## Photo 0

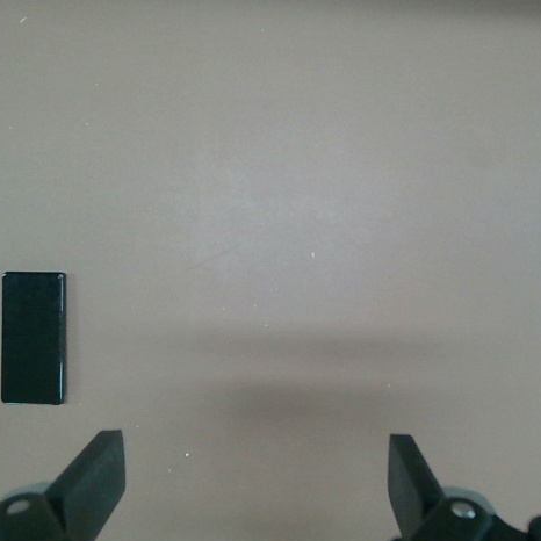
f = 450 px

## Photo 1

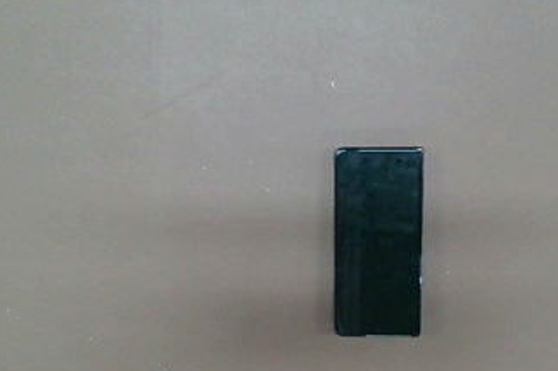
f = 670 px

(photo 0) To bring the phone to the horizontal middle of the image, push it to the right.
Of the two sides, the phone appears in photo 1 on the right.
